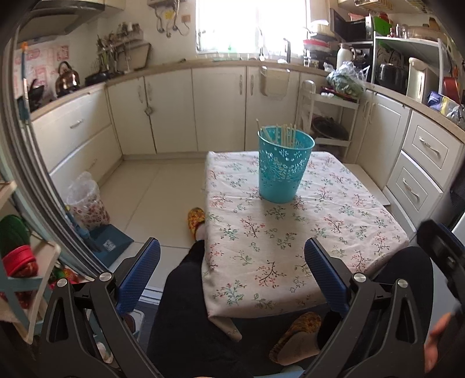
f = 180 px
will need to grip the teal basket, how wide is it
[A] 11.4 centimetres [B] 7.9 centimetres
[A]
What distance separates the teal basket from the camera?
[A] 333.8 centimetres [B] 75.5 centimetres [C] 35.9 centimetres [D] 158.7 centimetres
[C]
